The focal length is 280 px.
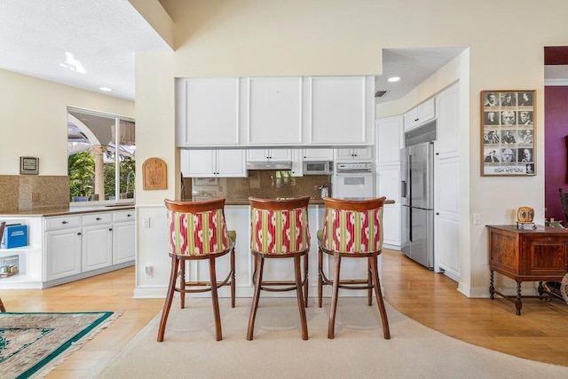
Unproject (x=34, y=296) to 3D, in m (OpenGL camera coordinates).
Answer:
(-2.70, -1.16, -3.06)

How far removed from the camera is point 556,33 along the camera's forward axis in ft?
9.63

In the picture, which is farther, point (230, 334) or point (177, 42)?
point (177, 42)

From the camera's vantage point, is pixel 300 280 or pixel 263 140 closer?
pixel 300 280

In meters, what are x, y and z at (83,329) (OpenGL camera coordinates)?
(-1.66, -1.16, -2.35)

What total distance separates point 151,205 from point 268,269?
1.43 m

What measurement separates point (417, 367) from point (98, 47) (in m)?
3.98

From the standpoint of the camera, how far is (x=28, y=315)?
2.59 meters

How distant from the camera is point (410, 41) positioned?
3.00 metres

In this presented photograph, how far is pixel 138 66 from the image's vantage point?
119 inches

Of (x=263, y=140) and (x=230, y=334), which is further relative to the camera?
(x=263, y=140)

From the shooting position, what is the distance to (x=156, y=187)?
305cm

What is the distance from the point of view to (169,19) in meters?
2.92

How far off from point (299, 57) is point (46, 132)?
142 inches

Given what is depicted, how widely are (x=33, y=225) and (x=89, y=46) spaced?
84.7 inches

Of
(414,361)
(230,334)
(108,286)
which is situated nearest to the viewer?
(414,361)

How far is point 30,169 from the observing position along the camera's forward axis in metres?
3.76

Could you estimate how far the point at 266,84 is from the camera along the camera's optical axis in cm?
307

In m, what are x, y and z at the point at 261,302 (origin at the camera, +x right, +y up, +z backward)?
(-0.23, -1.14, -2.87)

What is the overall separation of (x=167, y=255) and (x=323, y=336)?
1.81 metres

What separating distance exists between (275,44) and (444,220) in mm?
3010

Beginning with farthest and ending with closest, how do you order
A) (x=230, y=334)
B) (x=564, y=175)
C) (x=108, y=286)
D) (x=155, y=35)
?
(x=564, y=175)
(x=108, y=286)
(x=155, y=35)
(x=230, y=334)

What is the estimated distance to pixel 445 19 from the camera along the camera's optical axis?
3000 mm
